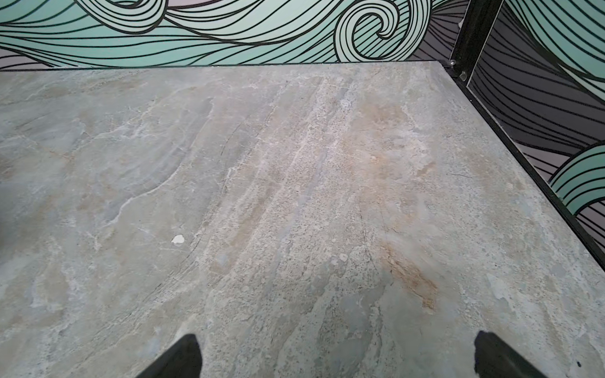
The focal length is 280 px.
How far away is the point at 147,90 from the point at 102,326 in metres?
0.262

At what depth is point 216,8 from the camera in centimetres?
38.3

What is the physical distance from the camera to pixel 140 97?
341mm

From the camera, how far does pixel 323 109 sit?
0.326 m

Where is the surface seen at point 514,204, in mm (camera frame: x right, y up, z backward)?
(197, -13, -235)

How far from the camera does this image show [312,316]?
0.177m

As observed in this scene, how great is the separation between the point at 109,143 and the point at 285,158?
0.169 metres

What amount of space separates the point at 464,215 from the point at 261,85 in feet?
0.906

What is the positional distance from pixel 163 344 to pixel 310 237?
11.0cm

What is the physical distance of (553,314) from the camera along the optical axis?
171 millimetres

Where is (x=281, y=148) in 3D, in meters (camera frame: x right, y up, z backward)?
(-0.019, 0.038, -0.282)

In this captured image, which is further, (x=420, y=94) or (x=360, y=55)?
(x=360, y=55)

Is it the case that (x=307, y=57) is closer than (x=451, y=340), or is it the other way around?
(x=451, y=340)

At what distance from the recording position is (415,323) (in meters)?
0.172

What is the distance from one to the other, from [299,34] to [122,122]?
25.0 cm

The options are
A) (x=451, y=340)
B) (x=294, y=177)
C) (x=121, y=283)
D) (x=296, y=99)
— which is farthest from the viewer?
(x=296, y=99)

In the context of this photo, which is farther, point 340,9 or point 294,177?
point 340,9

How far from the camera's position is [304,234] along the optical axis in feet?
0.711

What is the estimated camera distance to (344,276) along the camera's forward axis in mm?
194

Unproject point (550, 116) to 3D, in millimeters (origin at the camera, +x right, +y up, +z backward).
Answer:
(268, 73, -270)

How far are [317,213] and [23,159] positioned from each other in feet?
0.866

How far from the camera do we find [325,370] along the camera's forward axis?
15.8 centimetres

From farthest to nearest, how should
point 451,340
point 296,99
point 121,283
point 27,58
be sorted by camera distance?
1. point 27,58
2. point 296,99
3. point 121,283
4. point 451,340
